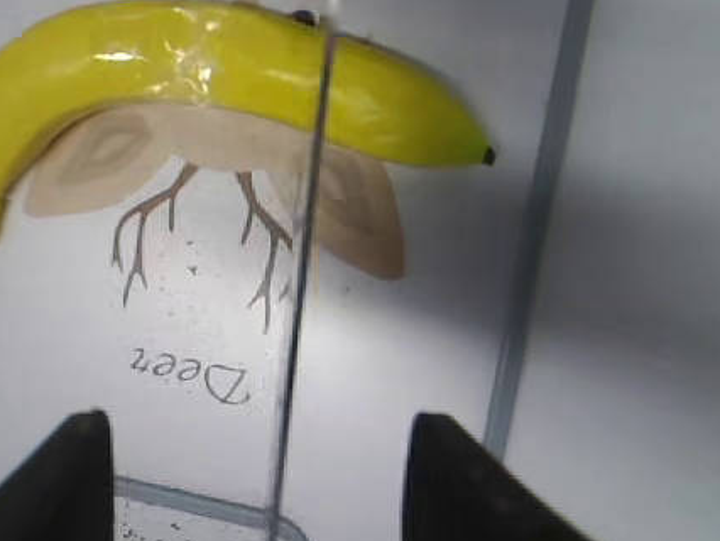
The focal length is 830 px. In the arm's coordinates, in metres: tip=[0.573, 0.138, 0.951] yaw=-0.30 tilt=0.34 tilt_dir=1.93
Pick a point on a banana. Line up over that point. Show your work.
Banana: pixel (205, 70)
Where the gripper would land: (354, 307)
Error right in the image ~ -0.046 m
Error up in the image ~ 0.078 m
Image right, in the arm's axes = (cos(yaw), sin(yaw)) = (cos(-0.30), sin(-0.30)) = (0.955, -0.296)
Image up, in the arm's axes = (-sin(yaw), cos(yaw)) = (0.296, 0.955)
Move = error right * image right + error up * image up = -0.046 * (0.955, -0.296) + 0.078 * (0.296, 0.955) = (-0.021, 0.088) m
Target = tip + move = (0.573, 0.138) + (-0.021, 0.088) = (0.552, 0.226) m
Length of the move = sqrt((-0.021)**2 + 0.088**2) = 0.090 m
Lined up to begin with (within 0.02 m)? 0.090 >= 0.02, so no
